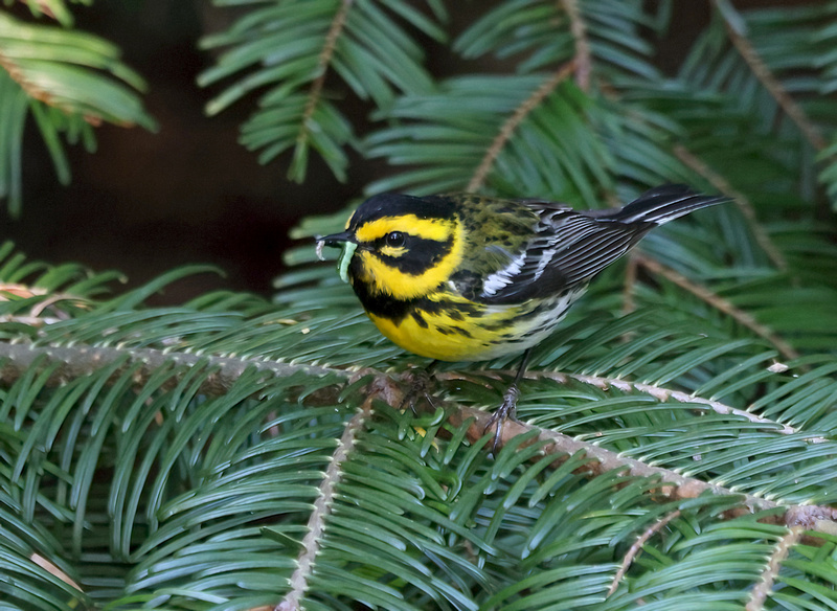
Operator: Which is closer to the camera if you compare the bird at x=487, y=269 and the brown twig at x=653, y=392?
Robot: the brown twig
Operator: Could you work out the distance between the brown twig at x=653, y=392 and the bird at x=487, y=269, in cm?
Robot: 8.3 cm
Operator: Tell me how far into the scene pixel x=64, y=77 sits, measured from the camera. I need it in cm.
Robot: That's 33.6 cm.
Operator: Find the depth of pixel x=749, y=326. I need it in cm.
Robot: About 35.0 cm from the camera.
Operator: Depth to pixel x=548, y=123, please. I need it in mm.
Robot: Pixel x=548, y=123 sits about 379 mm away.
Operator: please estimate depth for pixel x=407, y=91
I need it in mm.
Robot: 380 mm.
